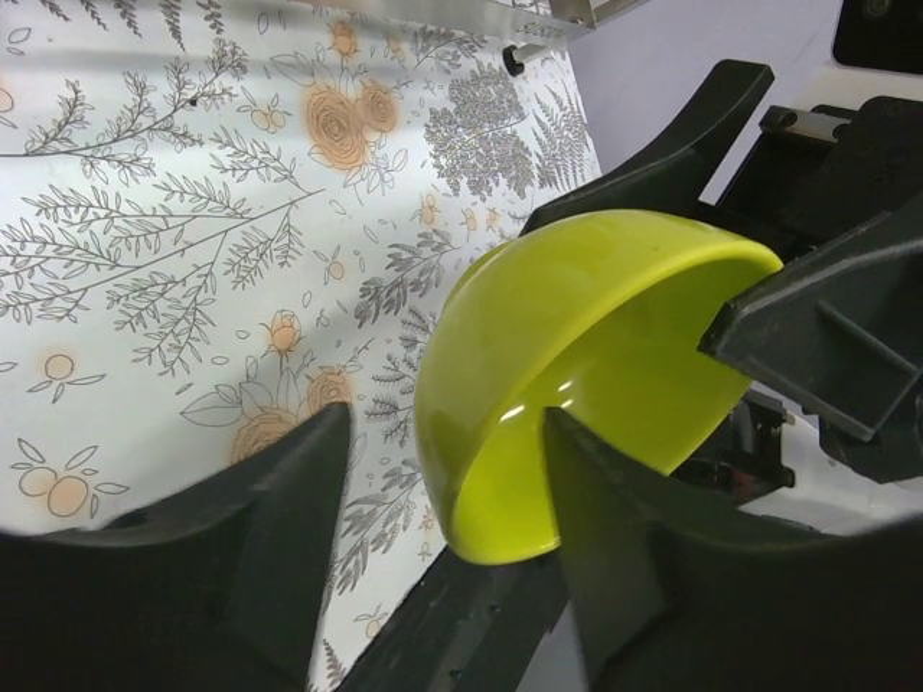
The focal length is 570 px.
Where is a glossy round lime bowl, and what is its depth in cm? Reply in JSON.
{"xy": [584, 316], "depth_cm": 10.8}
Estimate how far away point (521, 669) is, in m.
0.373
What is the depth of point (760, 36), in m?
0.513
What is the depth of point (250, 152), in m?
0.252
